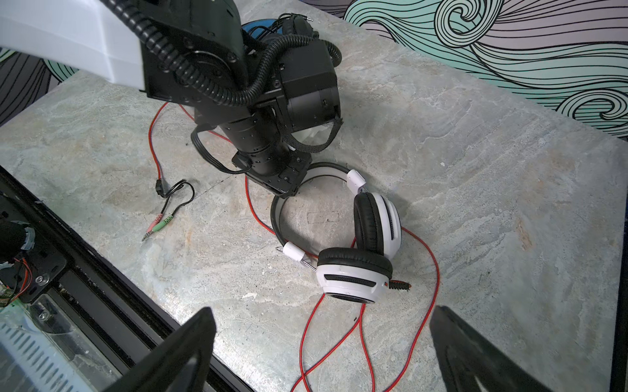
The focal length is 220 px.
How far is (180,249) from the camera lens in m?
0.367

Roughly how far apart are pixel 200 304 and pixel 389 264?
0.944 ft

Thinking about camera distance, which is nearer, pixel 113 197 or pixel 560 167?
pixel 113 197

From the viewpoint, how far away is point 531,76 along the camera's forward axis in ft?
1.558

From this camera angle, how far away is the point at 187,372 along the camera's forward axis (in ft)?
0.261

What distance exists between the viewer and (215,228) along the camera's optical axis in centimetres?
38.0

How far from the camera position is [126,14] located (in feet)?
0.403

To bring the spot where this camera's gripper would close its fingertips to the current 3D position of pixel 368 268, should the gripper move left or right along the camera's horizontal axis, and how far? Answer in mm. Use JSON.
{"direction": "right", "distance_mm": 55}

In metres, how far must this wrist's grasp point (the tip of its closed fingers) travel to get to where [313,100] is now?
0.173

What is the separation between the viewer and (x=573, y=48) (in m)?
0.412

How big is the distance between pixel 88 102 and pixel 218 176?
35.3cm

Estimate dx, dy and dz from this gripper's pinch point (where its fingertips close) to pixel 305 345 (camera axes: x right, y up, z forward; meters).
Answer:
(-0.024, -0.157, 0.225)

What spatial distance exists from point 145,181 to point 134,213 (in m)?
0.059

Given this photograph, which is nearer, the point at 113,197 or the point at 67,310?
the point at 67,310

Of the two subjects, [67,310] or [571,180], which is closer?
[67,310]

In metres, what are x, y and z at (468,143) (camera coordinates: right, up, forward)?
(0.294, 0.093, 0.448)

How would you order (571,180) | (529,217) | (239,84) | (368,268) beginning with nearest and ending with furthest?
(239,84) < (368,268) < (529,217) < (571,180)

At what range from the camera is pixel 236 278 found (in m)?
0.351

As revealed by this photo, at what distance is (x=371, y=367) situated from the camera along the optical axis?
1.014 feet

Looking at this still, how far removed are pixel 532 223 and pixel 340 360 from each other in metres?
0.391

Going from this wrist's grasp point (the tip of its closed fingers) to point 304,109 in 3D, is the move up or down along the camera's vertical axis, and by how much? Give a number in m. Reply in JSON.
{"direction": "up", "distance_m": 0.124}

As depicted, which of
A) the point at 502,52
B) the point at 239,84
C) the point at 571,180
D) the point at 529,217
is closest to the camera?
the point at 239,84

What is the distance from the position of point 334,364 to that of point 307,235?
177 mm

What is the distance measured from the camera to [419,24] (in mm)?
521

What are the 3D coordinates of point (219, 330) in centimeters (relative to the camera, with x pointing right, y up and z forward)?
(-15.2, -19.0, 32.5)

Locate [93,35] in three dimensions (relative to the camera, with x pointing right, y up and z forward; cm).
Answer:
(-13.3, 8.5, 12.8)

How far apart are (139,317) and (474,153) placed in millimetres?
637
